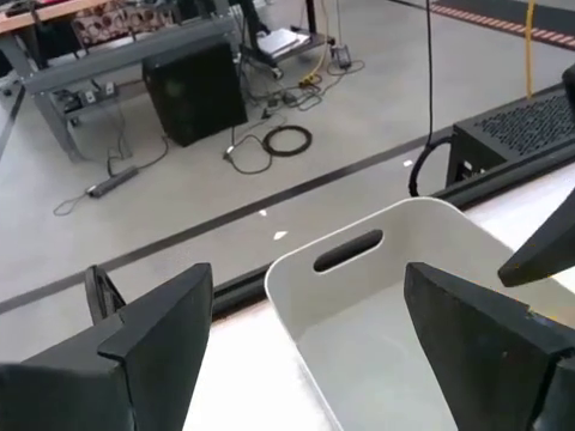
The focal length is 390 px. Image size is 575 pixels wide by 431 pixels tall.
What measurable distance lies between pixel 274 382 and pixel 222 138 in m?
2.210

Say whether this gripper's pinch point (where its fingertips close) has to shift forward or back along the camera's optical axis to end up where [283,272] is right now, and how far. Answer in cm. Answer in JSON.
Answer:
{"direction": "forward", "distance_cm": 15.1}

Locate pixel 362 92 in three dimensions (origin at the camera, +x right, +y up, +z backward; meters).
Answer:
(0.477, 0.787, -2.515)

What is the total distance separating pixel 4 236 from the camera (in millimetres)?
1989

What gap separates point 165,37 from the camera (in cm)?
224.6

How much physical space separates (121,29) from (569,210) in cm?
445.4

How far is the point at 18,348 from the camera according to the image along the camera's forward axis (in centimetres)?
142.5

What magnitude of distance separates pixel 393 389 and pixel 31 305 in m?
1.771

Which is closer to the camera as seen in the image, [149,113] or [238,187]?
[238,187]

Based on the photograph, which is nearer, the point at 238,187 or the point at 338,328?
the point at 338,328

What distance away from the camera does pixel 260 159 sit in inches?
83.22

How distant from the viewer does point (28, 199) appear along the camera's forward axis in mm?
2224

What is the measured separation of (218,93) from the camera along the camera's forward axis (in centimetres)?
229.2

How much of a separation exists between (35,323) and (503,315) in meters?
1.824

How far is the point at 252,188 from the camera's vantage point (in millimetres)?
1937

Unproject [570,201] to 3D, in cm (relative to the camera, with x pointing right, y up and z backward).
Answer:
(12.3, 0.6, -17.2)

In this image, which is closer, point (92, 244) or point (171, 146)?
point (92, 244)

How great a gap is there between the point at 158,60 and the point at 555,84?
2210mm

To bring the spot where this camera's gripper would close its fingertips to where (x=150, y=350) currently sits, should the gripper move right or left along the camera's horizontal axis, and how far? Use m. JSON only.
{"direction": "left", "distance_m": 0.029}

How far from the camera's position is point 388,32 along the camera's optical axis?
10.547 feet

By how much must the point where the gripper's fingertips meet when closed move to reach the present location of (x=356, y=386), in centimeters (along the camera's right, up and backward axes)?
(4.1, -9.8, -15.8)

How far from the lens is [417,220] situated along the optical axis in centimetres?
28.6

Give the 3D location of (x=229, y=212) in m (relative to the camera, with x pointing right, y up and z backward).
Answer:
(-0.276, 0.014, -1.828)

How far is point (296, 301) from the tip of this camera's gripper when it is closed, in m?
0.176

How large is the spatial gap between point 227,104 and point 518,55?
6.193ft

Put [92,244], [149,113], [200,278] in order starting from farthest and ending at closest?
[149,113], [92,244], [200,278]

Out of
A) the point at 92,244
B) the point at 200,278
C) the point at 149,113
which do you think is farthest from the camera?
the point at 149,113
